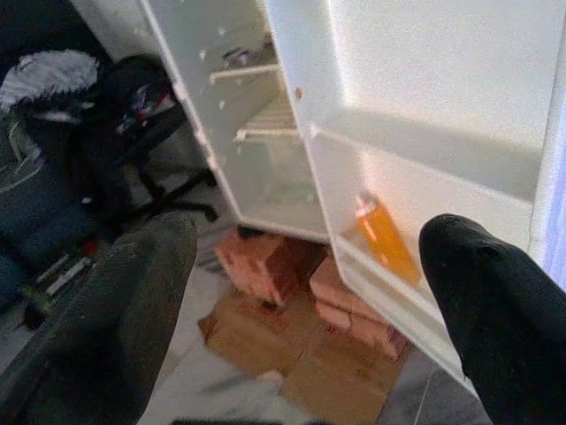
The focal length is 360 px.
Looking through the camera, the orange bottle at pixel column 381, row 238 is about 63.4 cm away.
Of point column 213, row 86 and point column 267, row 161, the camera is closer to point column 213, row 86.
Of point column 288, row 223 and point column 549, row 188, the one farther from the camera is point column 288, row 223.
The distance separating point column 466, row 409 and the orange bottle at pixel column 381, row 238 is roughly 44.9 cm.
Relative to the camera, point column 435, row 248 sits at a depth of 9.2 cm.
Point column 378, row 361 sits 87.6 cm from the camera.
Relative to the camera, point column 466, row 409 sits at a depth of 76.1 cm.
